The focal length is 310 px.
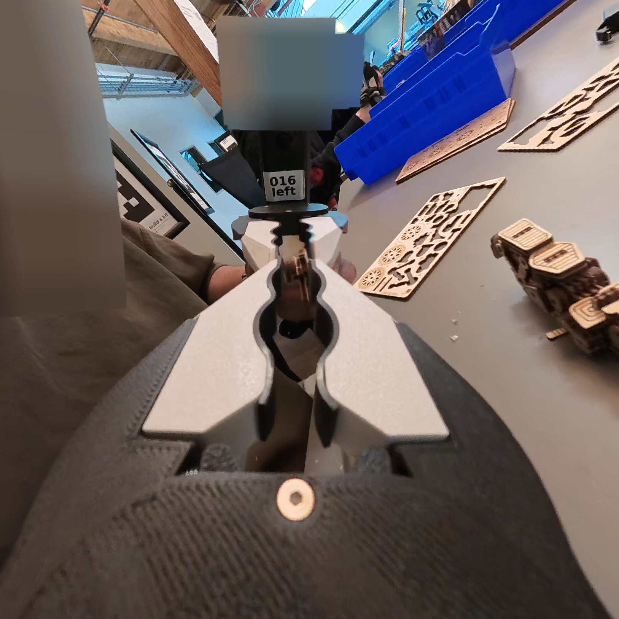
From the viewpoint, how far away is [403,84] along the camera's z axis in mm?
627

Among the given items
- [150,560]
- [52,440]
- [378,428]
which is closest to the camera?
[150,560]

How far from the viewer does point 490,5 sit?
2.118 ft

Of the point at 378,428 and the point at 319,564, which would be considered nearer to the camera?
the point at 319,564

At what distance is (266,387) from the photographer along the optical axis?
74mm

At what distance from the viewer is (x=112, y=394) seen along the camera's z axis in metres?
0.071

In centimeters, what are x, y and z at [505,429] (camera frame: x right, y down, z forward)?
(4.1, 2.5, 6.8)

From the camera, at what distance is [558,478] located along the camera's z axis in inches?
5.09

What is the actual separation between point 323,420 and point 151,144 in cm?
115.5

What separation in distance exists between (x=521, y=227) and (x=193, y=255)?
0.378 m

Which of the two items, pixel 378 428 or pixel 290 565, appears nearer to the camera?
pixel 290 565

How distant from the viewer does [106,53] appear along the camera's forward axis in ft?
11.842

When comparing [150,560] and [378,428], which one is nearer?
[150,560]

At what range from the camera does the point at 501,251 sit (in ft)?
0.610

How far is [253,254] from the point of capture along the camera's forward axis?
0.187 m

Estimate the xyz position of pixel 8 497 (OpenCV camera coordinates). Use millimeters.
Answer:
(-151, 93, 154)

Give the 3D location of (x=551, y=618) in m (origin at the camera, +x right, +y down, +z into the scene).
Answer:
(0.030, 0.039, 0.043)

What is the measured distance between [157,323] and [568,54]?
0.654 m

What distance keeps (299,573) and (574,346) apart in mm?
174

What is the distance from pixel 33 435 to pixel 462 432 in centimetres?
22.4

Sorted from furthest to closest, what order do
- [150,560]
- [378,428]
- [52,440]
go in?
[52,440], [378,428], [150,560]

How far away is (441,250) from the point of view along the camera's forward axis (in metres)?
0.286

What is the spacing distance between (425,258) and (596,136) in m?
0.167
